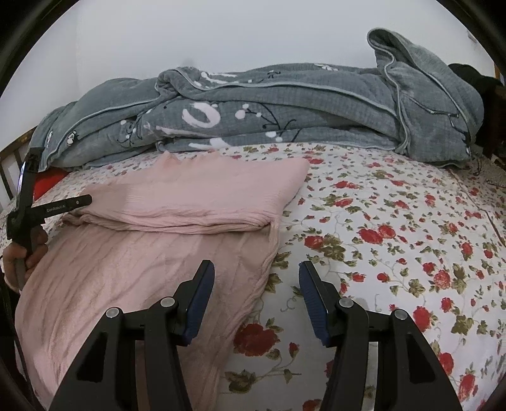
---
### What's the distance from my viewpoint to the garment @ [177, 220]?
17.8 cm

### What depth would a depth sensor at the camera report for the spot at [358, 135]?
35.4 cm

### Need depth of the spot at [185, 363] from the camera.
7.9 cm

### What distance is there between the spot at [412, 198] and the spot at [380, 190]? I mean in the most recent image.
5.4 cm

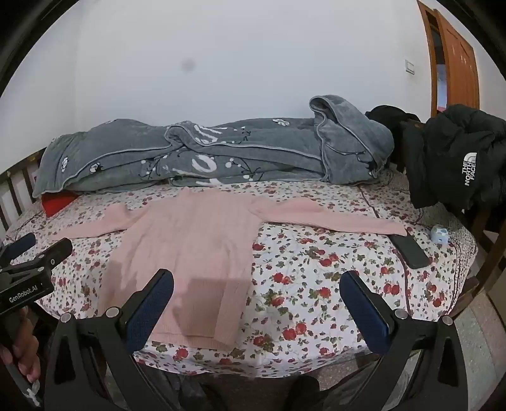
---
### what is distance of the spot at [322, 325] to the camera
26.5 cm

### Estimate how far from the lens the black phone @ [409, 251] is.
34.0 cm

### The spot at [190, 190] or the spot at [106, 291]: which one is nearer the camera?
The spot at [106, 291]

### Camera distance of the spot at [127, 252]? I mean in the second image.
36.6 cm

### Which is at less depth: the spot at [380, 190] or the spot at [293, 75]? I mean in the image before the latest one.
The spot at [380, 190]

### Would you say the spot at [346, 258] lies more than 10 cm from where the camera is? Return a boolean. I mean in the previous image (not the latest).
True

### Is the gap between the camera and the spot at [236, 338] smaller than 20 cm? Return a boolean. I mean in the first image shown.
True

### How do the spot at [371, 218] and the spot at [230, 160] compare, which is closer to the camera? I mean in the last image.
The spot at [371, 218]

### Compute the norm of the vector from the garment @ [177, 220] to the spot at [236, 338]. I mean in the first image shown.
12.3 cm

